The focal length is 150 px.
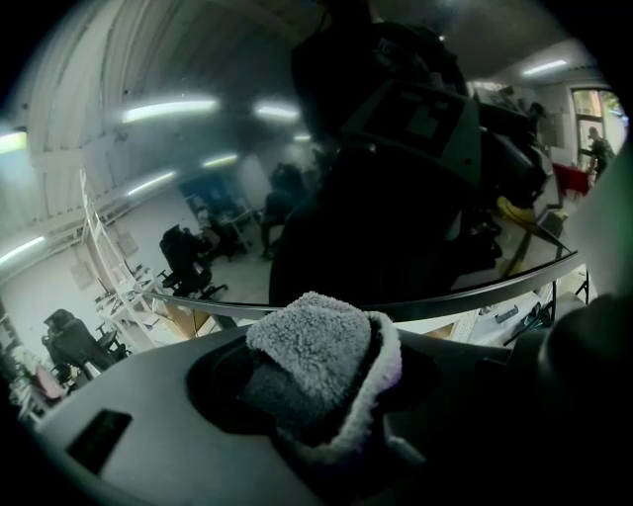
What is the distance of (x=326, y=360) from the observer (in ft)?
0.207

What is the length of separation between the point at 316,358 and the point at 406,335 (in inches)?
2.07

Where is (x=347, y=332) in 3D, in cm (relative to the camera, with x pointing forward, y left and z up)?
(7.1, -1.7, -4.2)

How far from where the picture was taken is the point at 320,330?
0.227 ft

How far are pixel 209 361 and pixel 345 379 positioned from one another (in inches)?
2.67

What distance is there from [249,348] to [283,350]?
20 millimetres

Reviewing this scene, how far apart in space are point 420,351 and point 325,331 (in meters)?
0.049

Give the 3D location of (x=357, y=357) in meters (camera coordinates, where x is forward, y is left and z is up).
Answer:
(0.068, -0.023, -0.056)

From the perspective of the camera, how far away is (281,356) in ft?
0.207

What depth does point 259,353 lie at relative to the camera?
66mm

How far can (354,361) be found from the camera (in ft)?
0.219

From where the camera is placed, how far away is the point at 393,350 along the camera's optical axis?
2.48 inches

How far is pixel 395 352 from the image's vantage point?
0.062m

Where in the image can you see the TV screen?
(415,168)

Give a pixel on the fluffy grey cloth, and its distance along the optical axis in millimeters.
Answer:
(321,361), 62 millimeters

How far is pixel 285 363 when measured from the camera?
62mm
